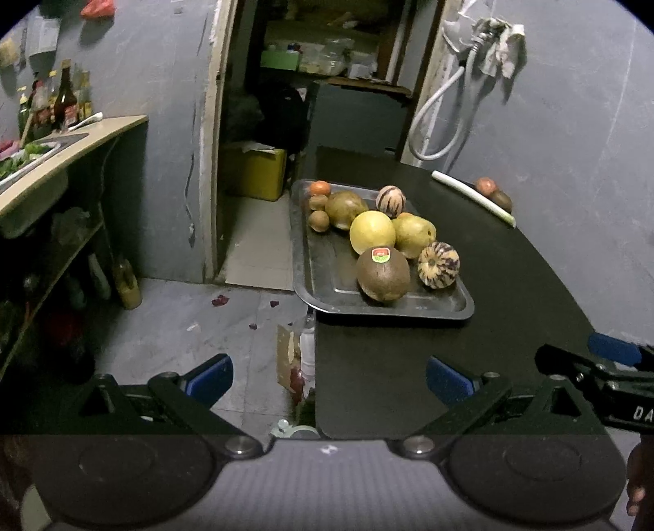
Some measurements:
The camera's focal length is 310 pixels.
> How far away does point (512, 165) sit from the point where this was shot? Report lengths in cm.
64.6 cm from the camera.
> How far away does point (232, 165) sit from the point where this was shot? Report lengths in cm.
177.6 cm from the camera.
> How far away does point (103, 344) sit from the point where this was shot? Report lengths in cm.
95.1 cm from the camera.
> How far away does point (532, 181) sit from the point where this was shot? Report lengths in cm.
57.5 cm from the camera.
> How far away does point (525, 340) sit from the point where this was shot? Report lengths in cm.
32.6 cm from the camera.
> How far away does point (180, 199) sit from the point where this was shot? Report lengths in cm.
105.0 cm from the camera.
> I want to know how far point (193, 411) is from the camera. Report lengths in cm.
Somewhere near 7.1 cm.
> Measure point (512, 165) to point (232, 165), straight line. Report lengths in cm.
Estimated: 164.4 cm.
